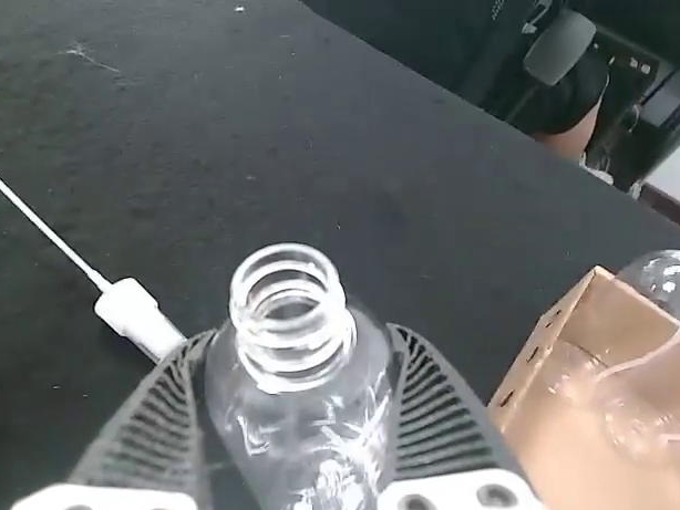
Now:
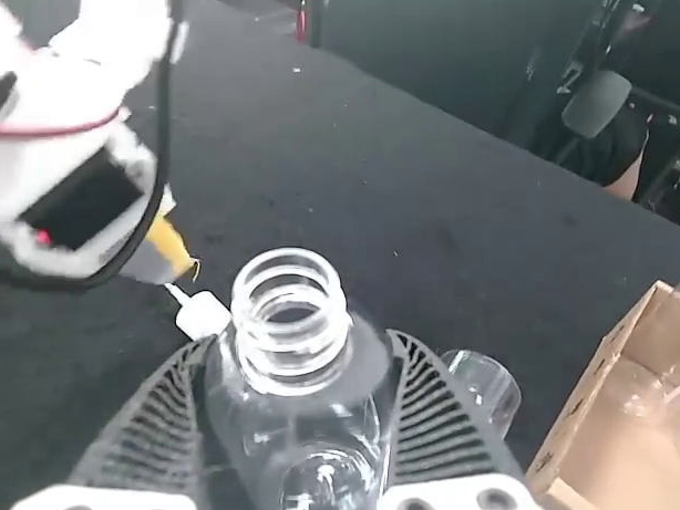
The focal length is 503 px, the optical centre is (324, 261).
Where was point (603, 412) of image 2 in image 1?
[534, 394]
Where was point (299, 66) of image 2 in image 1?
[243, 5]
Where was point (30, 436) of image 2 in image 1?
out of view
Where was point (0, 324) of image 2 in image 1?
out of view
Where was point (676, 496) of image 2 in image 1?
[598, 479]
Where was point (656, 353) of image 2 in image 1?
[590, 333]
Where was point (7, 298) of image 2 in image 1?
out of view
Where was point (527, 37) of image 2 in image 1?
out of view
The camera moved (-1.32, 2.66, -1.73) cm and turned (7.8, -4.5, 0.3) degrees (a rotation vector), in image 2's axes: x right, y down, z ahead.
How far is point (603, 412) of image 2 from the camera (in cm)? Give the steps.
Same point in image 1: (534, 394)
Lens distortion: small
Corrected for the turn = (534, 394) rotated by (-7.8, 4.5, -0.3) degrees = (595, 476)
Parallax in y = 476 − 412 = 64 px
Pixels from centre = 476 − 261 = 215 px
Depth = (focal length × move down − pixels from centre × move ahead) ÷ parallax = (503 × 2.66 − 215 × (-1.73)) ÷ 64 = (1337.98 − (-371.95)) ÷ 64 = 1709.93 ÷ 64 = 26.7 cm
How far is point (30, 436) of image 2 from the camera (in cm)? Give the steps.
Same point in image 1: out of view, so can't triangulate
Depth ≈ 23.5 cm
